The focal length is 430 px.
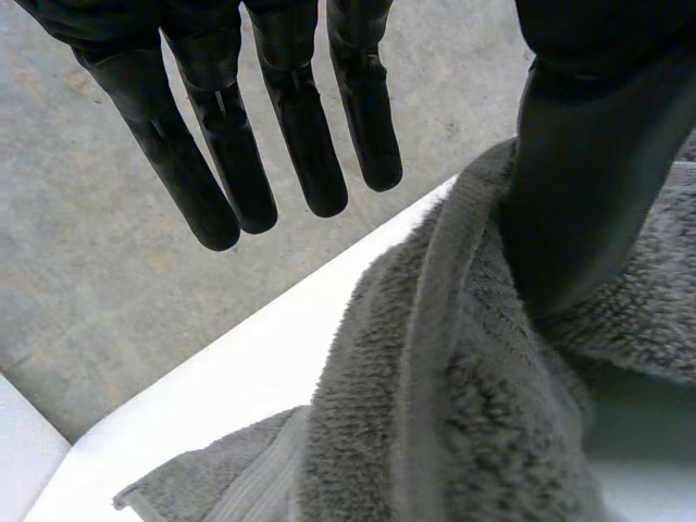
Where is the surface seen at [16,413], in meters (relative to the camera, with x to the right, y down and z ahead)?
(-0.442, 0.199, 0.563)

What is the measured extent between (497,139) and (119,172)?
2.055ft

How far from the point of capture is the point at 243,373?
1.587 feet

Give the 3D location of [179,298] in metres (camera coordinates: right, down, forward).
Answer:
(-0.258, 0.052, 0.650)

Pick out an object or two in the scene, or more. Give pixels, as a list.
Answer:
- towel [457, 412]

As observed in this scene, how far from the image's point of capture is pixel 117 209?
0.610m

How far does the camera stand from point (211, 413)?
1.420ft

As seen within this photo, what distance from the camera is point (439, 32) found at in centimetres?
71.3

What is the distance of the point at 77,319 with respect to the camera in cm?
61.3

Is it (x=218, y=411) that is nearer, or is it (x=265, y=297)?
(x=218, y=411)

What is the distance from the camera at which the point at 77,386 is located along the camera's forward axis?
0.625 meters

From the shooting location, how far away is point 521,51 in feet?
2.492

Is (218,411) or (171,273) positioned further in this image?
(171,273)

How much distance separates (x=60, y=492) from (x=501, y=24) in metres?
0.941

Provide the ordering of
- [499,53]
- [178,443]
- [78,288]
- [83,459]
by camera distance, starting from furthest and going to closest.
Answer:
[499,53]
[78,288]
[83,459]
[178,443]

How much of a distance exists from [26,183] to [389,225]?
519 millimetres

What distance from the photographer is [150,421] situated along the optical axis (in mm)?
518

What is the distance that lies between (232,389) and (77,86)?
1.532 ft
